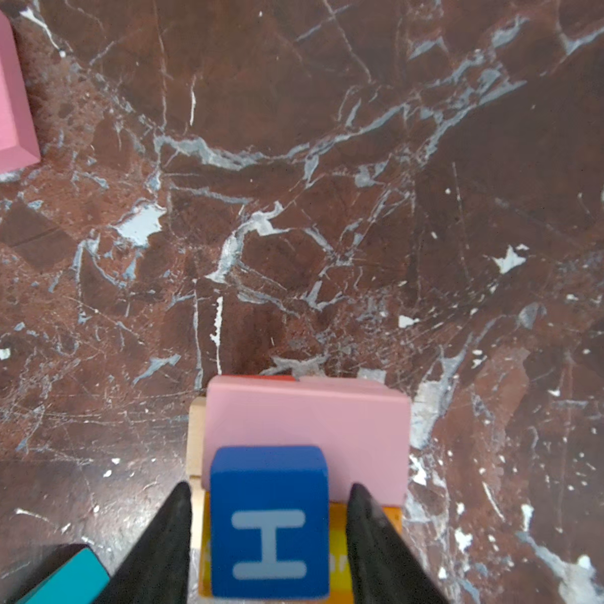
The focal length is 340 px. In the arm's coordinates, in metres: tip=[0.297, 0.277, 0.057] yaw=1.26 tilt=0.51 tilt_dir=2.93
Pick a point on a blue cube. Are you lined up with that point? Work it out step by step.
Blue cube: pixel (269, 483)
Spot straight below the gripper: (262, 498)
Error right in the image ≈ 0.003 m
Error up in the image ≈ 0.008 m
Image right, in the arm's axes = (cos(yaw), sin(yaw)) = (cos(1.26), sin(1.26)) = (0.306, 0.952)
Image up, in the arm's axes = (-sin(yaw), cos(yaw)) = (-0.952, 0.306)
Move = error right × image right + error up × image up = 0.003 × (0.306, 0.952) + 0.008 × (-0.952, 0.306) = (-0.007, 0.005) m
New position = tip + move = (0.297, 0.277) + (-0.007, 0.005) = (0.290, 0.282) m
Length of the move = √((-0.007)² + 0.005²) = 0.009 m
Lined up (within 0.02 m)? 0.009 < 0.02, so yes
